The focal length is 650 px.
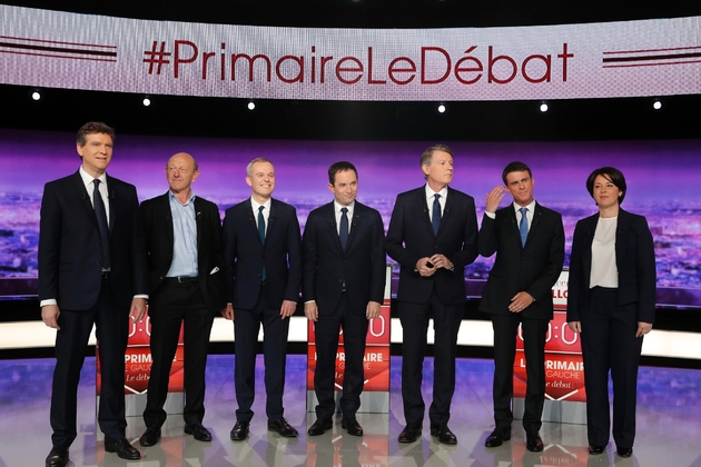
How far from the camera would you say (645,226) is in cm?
425

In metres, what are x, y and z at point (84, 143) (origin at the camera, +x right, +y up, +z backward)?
(-1.66, 0.56, -4.03)

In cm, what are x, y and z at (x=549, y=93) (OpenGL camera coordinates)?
(214, 151, -698)

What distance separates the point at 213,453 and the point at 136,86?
435 centimetres

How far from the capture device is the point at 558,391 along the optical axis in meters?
5.25

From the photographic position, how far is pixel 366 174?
8.56 m

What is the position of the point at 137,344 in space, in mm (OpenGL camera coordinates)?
(-1751, -910, -5316)

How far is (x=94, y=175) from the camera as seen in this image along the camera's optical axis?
4.06 metres

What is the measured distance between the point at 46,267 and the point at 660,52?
6.13 meters

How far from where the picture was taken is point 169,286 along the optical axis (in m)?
4.45

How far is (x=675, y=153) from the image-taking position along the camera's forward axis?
8.02 metres

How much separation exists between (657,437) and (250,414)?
2.99m

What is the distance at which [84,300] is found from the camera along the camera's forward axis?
3.91 meters

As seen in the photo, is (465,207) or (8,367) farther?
(8,367)

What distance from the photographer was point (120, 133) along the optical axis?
7996mm

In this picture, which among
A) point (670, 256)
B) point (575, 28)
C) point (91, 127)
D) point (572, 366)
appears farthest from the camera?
point (670, 256)

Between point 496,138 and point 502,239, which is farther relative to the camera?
point 496,138

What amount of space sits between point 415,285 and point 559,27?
3.90m

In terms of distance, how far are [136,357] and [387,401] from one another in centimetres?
209

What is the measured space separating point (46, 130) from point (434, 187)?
17.9 ft

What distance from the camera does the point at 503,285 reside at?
14.9ft

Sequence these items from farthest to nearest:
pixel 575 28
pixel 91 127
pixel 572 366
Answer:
pixel 575 28
pixel 572 366
pixel 91 127
